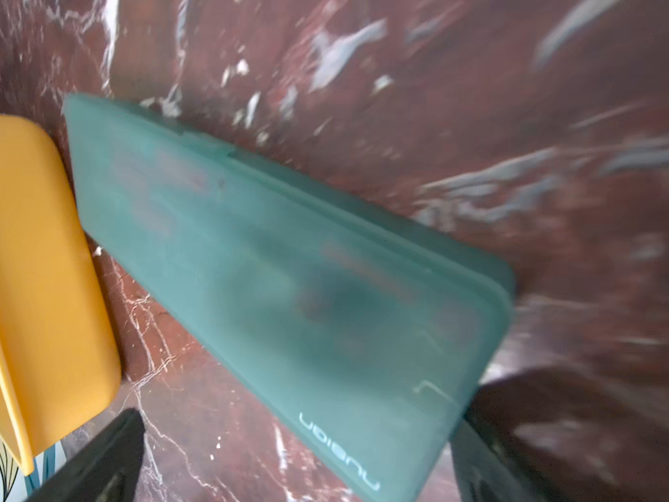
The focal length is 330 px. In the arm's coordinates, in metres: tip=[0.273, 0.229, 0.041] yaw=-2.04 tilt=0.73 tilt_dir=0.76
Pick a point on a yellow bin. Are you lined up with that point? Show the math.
Yellow bin: at (5, 234)
Going straight down, the gripper lands at: (352, 372)
Error right in the image ≈ -0.216 m
Error up in the image ≈ 0.023 m
Image right, in the arm's axes = (cos(yaw), sin(yaw)) = (cos(-2.04), sin(-2.04)) = (-0.452, -0.892)
Image up, in the arm's axes = (-sin(yaw), cos(yaw)) = (0.892, -0.452)
Move = error right * image right + error up * image up = -0.216 * (-0.452, -0.892) + 0.023 * (0.892, -0.452) = (0.118, 0.182) m
Goal = tip + move = (0.273, 0.229) + (0.118, 0.182) = (0.391, 0.411) m
Length of the move = sqrt(0.118^2 + 0.182^2) = 0.217 m
Lined up (within 0.02 m)? 0.217 >= 0.02, so no
